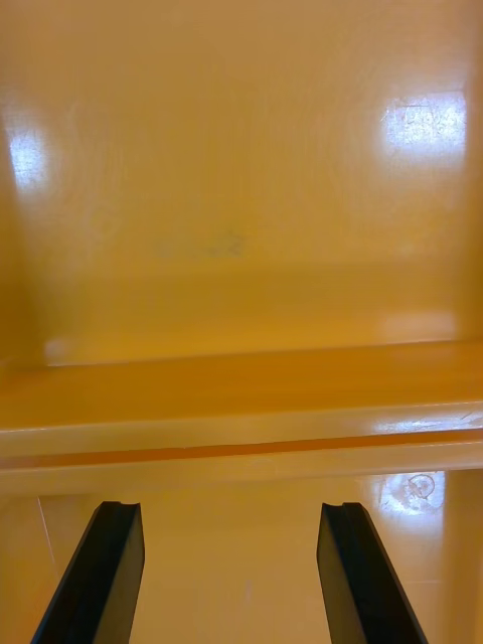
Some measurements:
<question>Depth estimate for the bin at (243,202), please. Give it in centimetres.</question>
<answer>21.3 cm</answer>
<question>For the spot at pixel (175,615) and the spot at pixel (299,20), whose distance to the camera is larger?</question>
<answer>The spot at pixel (175,615)</answer>
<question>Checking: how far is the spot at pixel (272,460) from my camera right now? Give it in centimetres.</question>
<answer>18.1 cm</answer>
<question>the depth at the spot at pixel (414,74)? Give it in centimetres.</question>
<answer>19.6 cm</answer>
